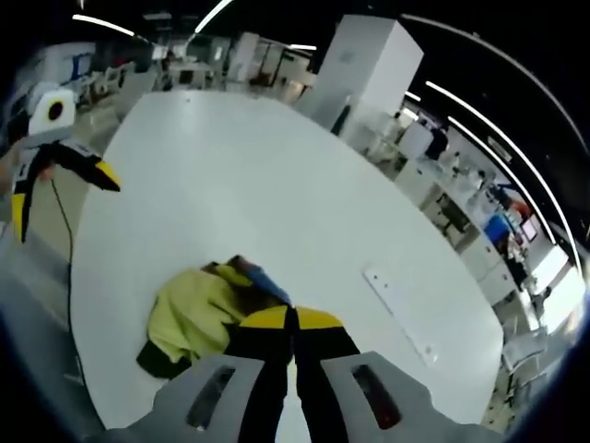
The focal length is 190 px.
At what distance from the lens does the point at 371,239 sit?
50.0 centimetres

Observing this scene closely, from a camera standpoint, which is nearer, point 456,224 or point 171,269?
point 171,269

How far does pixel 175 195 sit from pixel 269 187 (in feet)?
0.792

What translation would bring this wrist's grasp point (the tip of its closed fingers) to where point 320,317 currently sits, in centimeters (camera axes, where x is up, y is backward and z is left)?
(0.6, 3.7, -0.3)

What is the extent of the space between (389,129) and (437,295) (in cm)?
229.1

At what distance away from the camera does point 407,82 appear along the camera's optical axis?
7.088ft

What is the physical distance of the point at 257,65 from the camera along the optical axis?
4.588m

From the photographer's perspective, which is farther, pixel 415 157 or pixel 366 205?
pixel 415 157

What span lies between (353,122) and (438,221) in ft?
6.328

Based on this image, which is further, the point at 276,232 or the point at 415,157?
the point at 415,157

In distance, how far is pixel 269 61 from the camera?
460.6cm

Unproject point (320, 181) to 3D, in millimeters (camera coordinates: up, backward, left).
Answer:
(133, -628, -93)

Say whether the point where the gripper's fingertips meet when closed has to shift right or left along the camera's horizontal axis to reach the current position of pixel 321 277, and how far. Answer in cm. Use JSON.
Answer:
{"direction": "right", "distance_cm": 4.5}

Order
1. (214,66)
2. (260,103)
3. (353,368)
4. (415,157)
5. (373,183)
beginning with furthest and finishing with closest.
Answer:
(214,66), (415,157), (260,103), (373,183), (353,368)

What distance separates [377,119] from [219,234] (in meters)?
2.596

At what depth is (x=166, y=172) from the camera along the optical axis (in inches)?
16.54

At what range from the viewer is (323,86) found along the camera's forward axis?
2.514 m

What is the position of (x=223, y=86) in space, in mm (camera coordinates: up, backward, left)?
(3972, -4489, 2001)

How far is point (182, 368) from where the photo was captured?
0.166 meters

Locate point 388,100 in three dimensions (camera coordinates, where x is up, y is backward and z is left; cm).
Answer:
(185.7, -230.2, -147.5)

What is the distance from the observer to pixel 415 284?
428 millimetres

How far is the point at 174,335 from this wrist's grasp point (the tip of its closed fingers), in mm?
168

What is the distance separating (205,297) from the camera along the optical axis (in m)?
0.193

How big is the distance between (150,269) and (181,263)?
0.185 ft

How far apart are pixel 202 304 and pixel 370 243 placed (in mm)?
426

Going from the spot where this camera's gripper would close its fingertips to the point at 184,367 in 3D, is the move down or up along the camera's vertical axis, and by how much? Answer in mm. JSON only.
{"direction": "down", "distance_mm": 129}

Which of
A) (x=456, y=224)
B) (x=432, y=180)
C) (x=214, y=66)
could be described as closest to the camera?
(x=432, y=180)
